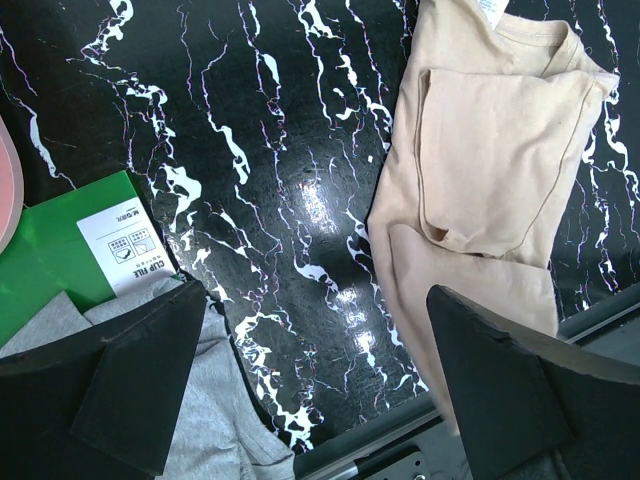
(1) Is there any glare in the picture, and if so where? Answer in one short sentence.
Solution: Yes, bright light reflects off the glossy surface near the middle of the picture.
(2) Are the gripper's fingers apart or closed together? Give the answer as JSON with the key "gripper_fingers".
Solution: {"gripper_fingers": "apart"}
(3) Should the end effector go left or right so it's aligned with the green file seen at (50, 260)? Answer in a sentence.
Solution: I'd say left.
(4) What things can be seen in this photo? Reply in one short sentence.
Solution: A beige garment, a grey cloth, a green clip file with a white label, part of a pink round object and two dark gripper fingers are in view on a black marbled surface.
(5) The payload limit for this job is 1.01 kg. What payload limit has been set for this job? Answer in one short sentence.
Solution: The payload limit is 1.01 kg.
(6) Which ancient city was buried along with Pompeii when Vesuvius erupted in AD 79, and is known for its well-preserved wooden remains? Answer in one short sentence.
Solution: That city was Herculaneum.
